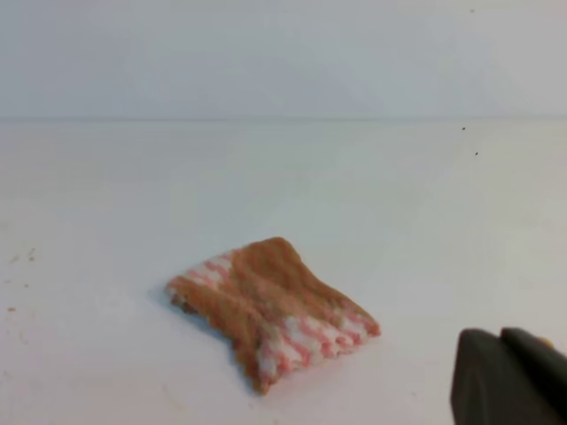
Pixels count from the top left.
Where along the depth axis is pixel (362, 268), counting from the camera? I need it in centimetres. 40.1 centimetres.
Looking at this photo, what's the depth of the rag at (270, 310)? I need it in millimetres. 337 millimetres.
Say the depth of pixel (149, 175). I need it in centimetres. 48.3 centimetres.
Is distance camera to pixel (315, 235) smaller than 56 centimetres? Yes.
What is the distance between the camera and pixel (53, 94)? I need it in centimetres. 56.1 centimetres.
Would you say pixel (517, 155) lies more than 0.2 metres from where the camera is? Yes.
